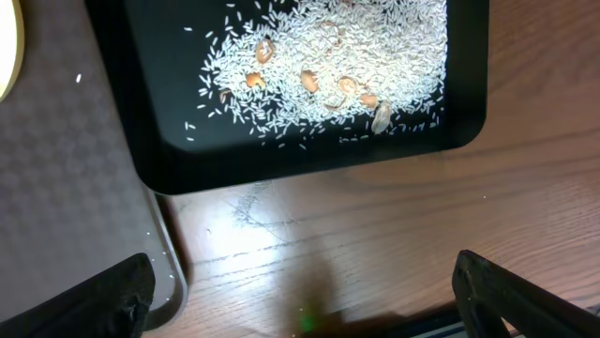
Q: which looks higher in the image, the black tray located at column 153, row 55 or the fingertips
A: The black tray located at column 153, row 55.
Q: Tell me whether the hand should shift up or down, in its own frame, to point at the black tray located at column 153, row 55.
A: Up.
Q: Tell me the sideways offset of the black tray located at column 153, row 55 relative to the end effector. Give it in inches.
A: Left: 4.5 in.
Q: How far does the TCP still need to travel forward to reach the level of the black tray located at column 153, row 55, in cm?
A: 18.1 cm.
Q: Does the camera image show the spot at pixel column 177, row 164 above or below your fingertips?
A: Above.
